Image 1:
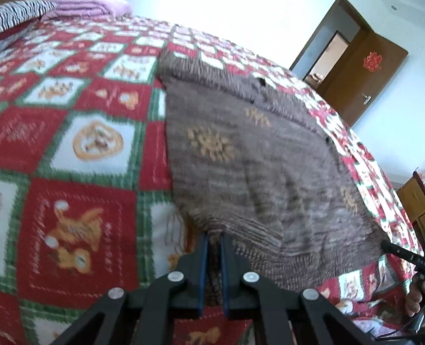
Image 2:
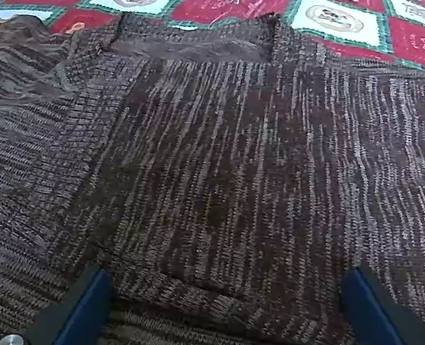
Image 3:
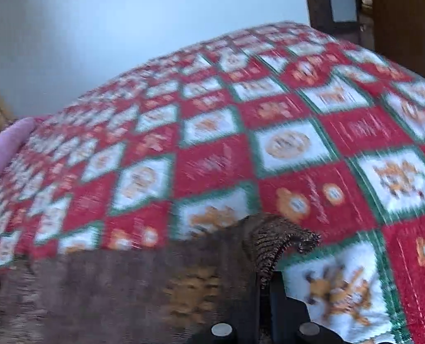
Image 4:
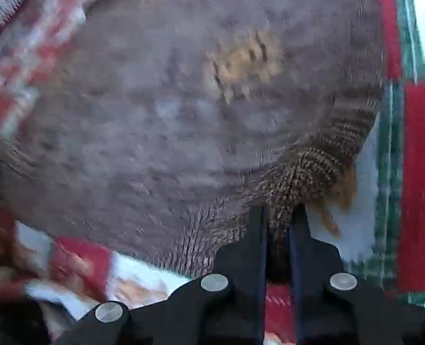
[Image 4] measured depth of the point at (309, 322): 0.067 m
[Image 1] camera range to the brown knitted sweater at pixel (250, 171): 0.211 m
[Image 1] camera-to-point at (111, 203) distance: 0.132 m
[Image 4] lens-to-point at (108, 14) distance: 0.416 m
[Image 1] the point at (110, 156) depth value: 0.155 m
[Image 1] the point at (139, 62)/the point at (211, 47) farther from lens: the point at (211, 47)
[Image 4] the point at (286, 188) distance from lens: 0.131 m
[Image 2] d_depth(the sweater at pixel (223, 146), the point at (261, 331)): 0.051 m
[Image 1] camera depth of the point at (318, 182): 0.270 m
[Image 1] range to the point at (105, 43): 0.352 m
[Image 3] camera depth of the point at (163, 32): 1.703 m
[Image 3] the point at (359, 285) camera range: 0.142 m
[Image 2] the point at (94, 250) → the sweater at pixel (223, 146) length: 0.068 m
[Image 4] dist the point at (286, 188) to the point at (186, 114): 0.103 m
